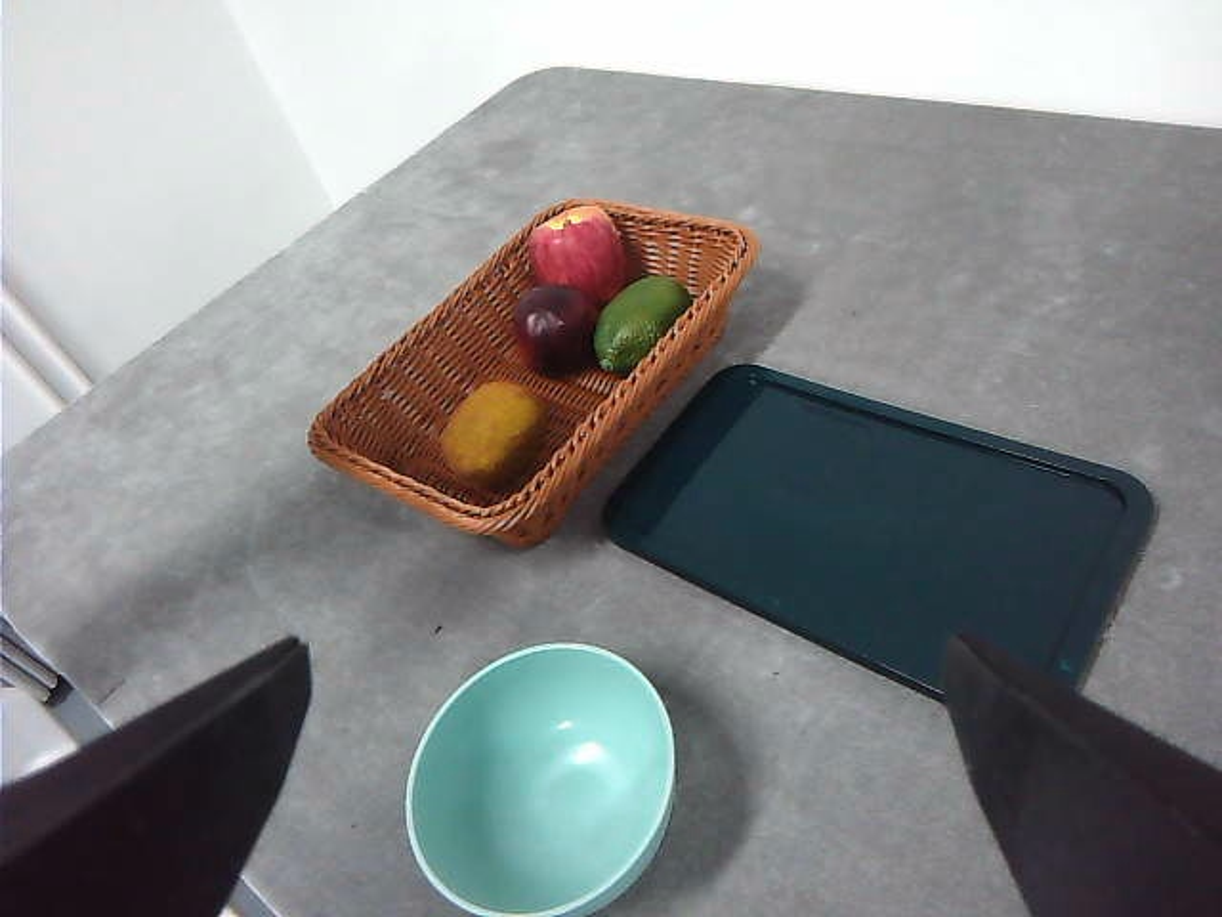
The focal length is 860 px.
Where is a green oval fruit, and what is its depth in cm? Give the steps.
Position in the image: (642, 321)
Opposite edges: (597, 360), (677, 280)
Span in the image = √((677 − 597)² + (360 − 280)²) = 113 px
True span ≈ 7.6 cm
Depth = focal length × true span / span in the image = 860 × 7.6 / 113 = 57.8 cm
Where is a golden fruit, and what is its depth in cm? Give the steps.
Position in the image: (493, 430)
Opposite edges: (469, 484), (519, 385)
Span in the image = √((519 − 469)² + (484 − 385)²) = 111 px
True span ≈ 7.1 cm
Depth = focal length × true span / span in the image = 860 × 7.1 / 111 = 55.0 cm
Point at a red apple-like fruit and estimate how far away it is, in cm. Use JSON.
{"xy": [579, 249], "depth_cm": 60.9}
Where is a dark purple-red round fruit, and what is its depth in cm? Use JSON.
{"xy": [554, 325], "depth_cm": 57.8}
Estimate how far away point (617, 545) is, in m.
0.514
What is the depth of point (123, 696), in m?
0.525
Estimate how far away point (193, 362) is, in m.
0.765
